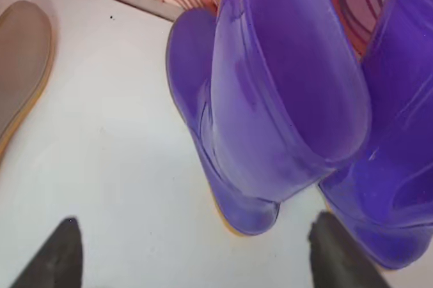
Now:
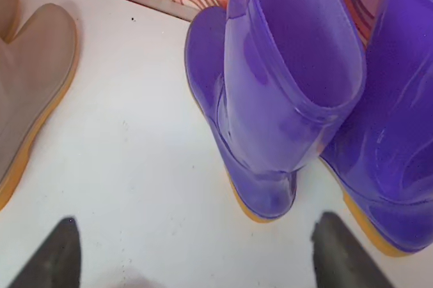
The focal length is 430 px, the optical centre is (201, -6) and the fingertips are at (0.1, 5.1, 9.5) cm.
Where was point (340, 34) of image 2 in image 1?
[340, 66]
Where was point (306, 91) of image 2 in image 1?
[304, 131]
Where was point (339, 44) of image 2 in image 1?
[338, 78]
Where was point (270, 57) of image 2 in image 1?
[264, 87]
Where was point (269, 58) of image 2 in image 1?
[263, 87]
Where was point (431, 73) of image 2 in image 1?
[427, 99]
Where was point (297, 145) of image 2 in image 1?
[288, 183]
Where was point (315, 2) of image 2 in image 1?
[312, 27]
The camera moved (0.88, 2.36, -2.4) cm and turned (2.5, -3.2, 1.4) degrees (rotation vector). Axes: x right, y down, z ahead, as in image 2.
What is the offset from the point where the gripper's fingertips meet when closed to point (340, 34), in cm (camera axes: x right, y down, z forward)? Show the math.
Match in image 1: (340, 66)
Lens distortion: small
Corrected for the turn = (340, 66) rotated by (-2.5, 3.2, -1.4) degrees = (370, 83)
Disparity in y = 83 - 34 = 49 px
Pixels from centre = 83 - (-6) = 89 px
Depth = (focal length · move down - pixels from centre · move ahead) / disparity = (430 · 2.36 - 89 · (-2.4)) / 49 = (1014.8 - (-213.6)) / 49 = 1228.4 / 49 = 25.1 cm
Right of the camera = (x - centre x) · depth / focal length = (340 - 201) · 25.1 / 430 = 8.1 cm
Down from the camera = (y - centre y) · depth / focal length = (34 - (-6)) · 25.1 / 430 = 2.3 cm
From the fingertips = (right, down, depth) - fingertips = (8.1, 2.3, 25.1) - (0.1, 5.1, 9.5) = (8.0, -2.8, 15.6) cm
Between the fingers? no
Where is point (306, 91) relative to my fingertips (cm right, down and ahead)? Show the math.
Match in image 1: (304, 131)
Lens distortion: small
Corrected for the turn = (304, 131) rotated by (-2.5, 3.2, -1.4) degrees = (335, 151)
Disparity in y = 151 - 91 = 60 px
Pixels from centre = 151 - (-6) = 157 px
Depth = (focal length · move down - pixels from centre · move ahead) / disparity = (430 · 2.36 - 157 · (-2.4)) / 60 = (1014.8 - (-376.8)) / 60 = 1391.6 / 60 = 23.2 cm
Right of the camera ≈ 5.7 cm
Down from the camera ≈ 4.9 cm
From the fingertips = (right, down, depth) - fingertips = (5.7, 4.9, 23.2) - (0.1, 5.1, 9.5) = (5.6, -0.2, 13.7) cm
Between the fingers? no
